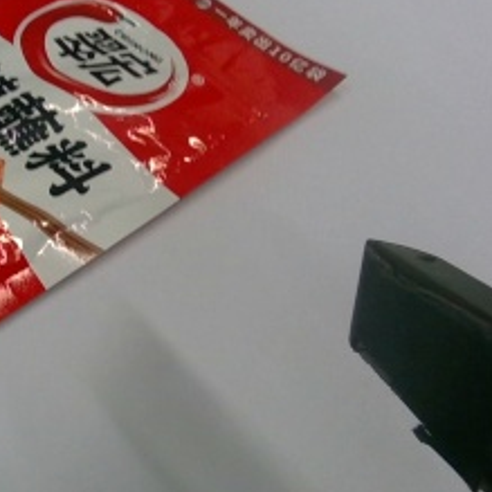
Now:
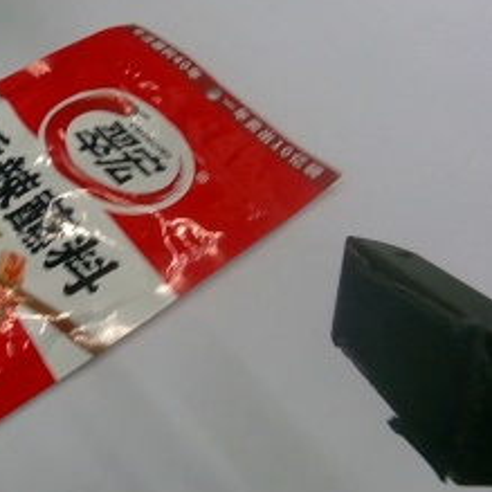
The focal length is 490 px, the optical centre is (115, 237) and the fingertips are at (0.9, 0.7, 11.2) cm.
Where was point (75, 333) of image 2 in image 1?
[63, 236]
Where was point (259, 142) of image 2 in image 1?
[256, 48]
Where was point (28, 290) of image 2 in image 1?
[8, 191]
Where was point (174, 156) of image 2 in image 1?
[165, 60]
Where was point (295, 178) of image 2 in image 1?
[297, 81]
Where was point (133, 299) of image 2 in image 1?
[129, 201]
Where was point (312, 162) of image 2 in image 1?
[314, 66]
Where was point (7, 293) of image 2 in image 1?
out of view
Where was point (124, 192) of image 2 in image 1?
[113, 93]
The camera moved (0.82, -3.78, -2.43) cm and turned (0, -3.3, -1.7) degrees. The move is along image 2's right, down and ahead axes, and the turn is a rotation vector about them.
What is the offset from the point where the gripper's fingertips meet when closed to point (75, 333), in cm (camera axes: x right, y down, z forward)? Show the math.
Same point in image 1: (63, 236)
Lens distortion: small
With the camera's turn undone = (63, 236) rotated by (0, 3.3, 1.7) degrees = (91, 235)
Shift in y = 235 − 333 = -98 px
Pixels from centre = 235 − 237 = -2 px
Depth = (focal length × move down − pixels from centre × move ahead) / shift = (490 × (-3.78) − (-2) × (-2.43)) / (-98) = (-1852.2 − 4.86) / (-98) = -1857.06 / (-98) = 18.9 cm
Right of the camera = (x − centre x) × depth / focal length = (75 − 115) × 18.9 / 490 = -1.5 cm
Down from the camera = (y − centre y) × depth / focal length = (333 − 237) × 18.9 / 490 = 3.7 cm
From the fingertips = (right, down, depth) − fingertips = (-1.5, 3.7, 18.9) − (0.9, 0.7, 11.2) = (-2.4, 3.0, 7.7) cm
Between the fingers? no
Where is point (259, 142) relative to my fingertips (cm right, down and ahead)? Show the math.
Same point in image 1: (256, 48)
Lens distortion: small
With the camera's turn undone = (256, 48) rotated by (0, 3.3, 1.7) degrees = (293, 49)
Shift in y = 49 − 142 = -93 px
Pixels from centre = 49 − 237 = -188 px
Depth = (focal length × move down − pixels from centre × move ahead) / shift = (490 × (-3.78) − (-188) × (-2.43)) / (-93) = (-1852.2 − 456.84) / (-93) = -2309.04 / (-93) = 24.8 cm
Right of the camera = (x − centre x) × depth / focal length = (259 − 115) × 24.8 / 490 = 7.3 cm
Down from the camera = (y − centre y) × depth / focal length = (142 − 237) × 24.8 / 490 = -4.8 cm
From the fingertips = (right, down, depth) − fingertips = (7.3, -4.8, 24.8) − (0.9, 0.7, 11.2) = (6.4, -5.5, 13.6) cm
Between the fingers? no
